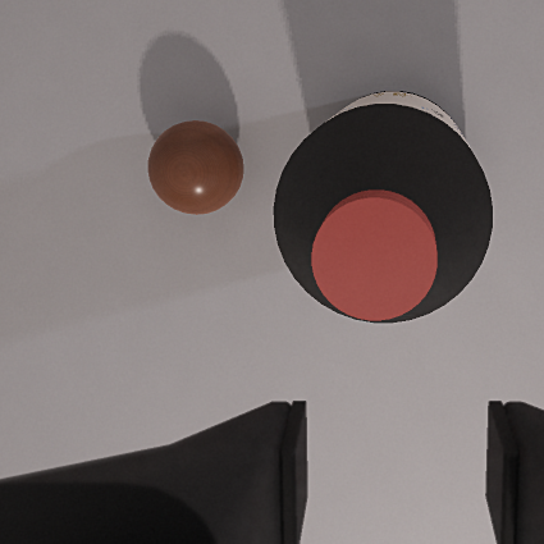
side offset from the fingertips to the bottle seen at <378, 227> ... left by 0.3 cm
gripper approach distance the ball seen at <195, 167> ... 23.3 cm
jaw tip to point <108, 347> distance ... 31.3 cm
tool-frame planar end effector move to the ball seen at <195, 167> ... left by 7.8 cm, up by 1.3 cm
Tool tip up/down in camera frame to the bottle seen at <378, 227> ... up
